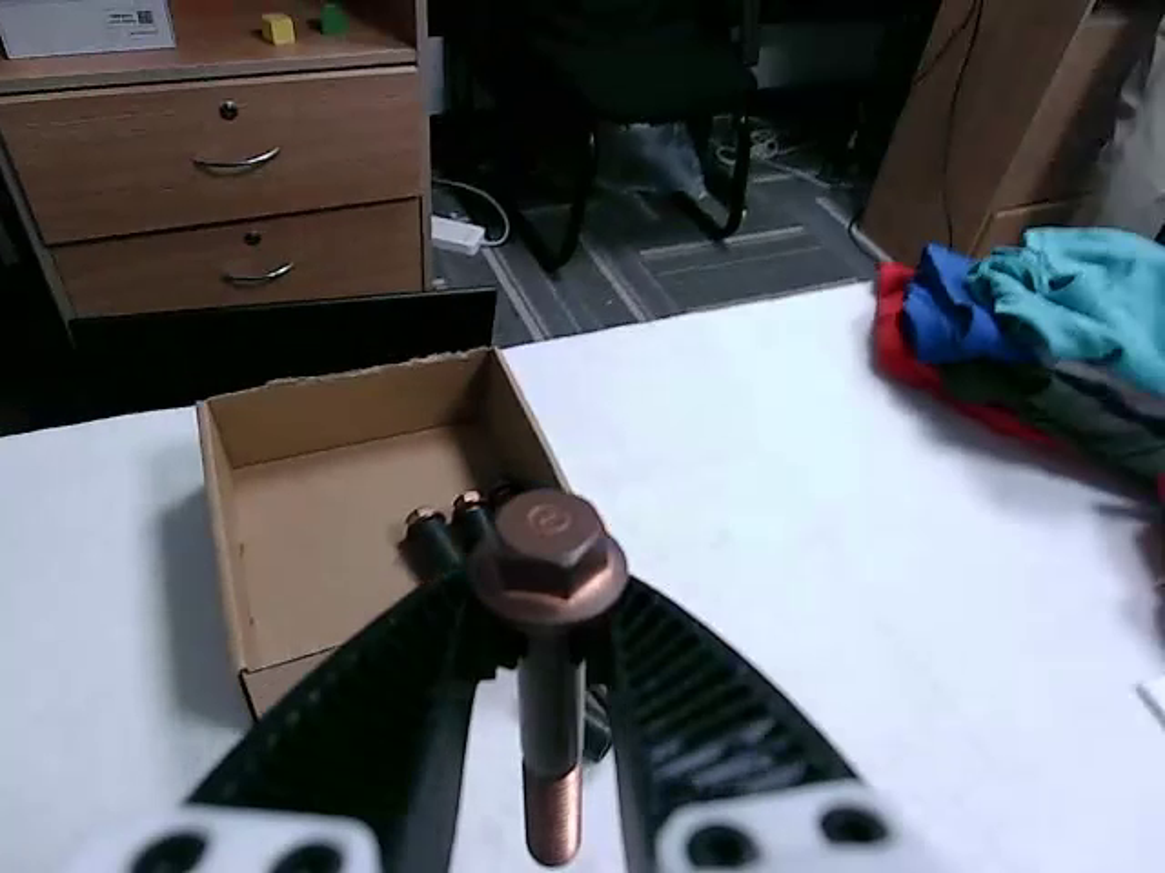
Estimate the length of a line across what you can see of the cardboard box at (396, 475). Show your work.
Actual size: about 15.9 cm
Edges: (219, 564), (527, 410)
Apparent size = sqrt((527 - 219)^2 + (564 - 410)^2) = 344 px
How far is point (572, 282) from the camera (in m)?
1.86
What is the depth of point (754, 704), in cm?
9.7
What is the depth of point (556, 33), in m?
1.72
